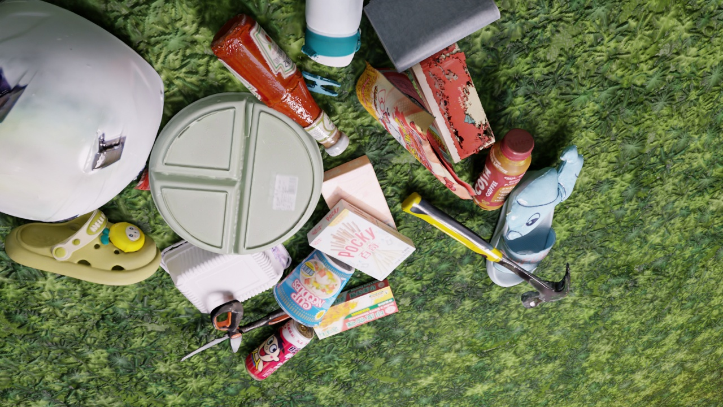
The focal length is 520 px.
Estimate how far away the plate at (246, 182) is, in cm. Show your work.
Edges: (148, 172), (322, 172)
Physical size ≈ 23.1 cm
Apparent size = 322 - 148 = 174 px
Depth = focal length × physical size / apparent size = 520 × 23.1 / 174 = 69.0 cm
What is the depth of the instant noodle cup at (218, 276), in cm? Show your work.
Edges: (160, 261), (289, 265)
Physical size ≈ 19.8 cm
Apparent size = √((289 - 160)² + (265 - 261)²) = 129 px
Depth = focal length × physical size / apparent size = 520 × 19.8 / 129 = 79.8 cm
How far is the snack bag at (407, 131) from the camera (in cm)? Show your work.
Edges: (357, 80), (473, 189)
Physical size ≈ 19.1 cm
Apparent size = √((473 - 357)² + (189 - 80)²) = 159 px
Depth = focal length × physical size / apparent size = 520 × 19.1 / 159 = 62.5 cm
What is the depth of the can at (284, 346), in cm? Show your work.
Edges: (252, 378), (312, 327)
Physical size ≈ 14.1 cm
Apparent size = √((312 - 252)² + (378 - 327)²) = 79 px
Depth = focal length × physical size / apparent size = 520 × 14.1 / 79 = 92.8 cm
